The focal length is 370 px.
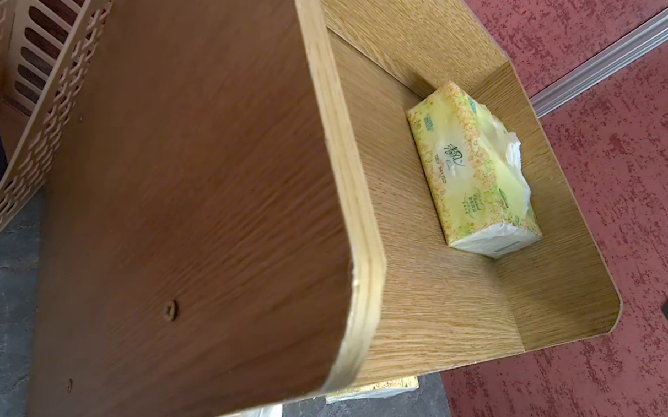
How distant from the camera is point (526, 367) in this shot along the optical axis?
750 millimetres

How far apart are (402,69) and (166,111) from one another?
10.33 inches

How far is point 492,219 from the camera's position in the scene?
0.276 meters

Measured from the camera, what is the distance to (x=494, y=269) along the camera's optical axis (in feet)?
1.167

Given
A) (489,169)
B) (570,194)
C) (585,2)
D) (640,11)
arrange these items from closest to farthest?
(489,169), (570,194), (585,2), (640,11)

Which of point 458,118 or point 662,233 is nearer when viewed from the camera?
point 458,118

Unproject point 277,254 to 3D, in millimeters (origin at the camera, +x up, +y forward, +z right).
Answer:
(-11, 89, -14)

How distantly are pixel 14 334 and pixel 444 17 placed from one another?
0.470 metres

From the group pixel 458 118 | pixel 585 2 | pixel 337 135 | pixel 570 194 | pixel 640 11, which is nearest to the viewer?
pixel 337 135

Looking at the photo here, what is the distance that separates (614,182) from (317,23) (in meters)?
0.809

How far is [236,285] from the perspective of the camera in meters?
0.100

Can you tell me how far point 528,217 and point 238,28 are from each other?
28.1cm

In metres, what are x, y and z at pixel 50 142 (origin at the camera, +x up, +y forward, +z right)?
(0.057, 0.341, -0.266)

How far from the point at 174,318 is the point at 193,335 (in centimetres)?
1.5

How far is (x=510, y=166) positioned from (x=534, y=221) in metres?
0.062

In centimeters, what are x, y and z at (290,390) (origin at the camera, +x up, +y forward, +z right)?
(-3.8, 7.8, -1.0)

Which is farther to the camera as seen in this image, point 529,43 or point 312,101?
point 529,43

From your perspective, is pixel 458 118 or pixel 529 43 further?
pixel 529 43

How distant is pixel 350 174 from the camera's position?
0.084 meters

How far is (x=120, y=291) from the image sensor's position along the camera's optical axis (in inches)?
6.56

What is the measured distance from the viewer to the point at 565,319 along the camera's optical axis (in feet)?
1.028

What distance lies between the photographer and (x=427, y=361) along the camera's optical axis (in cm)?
21.4

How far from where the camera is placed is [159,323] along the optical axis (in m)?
0.132
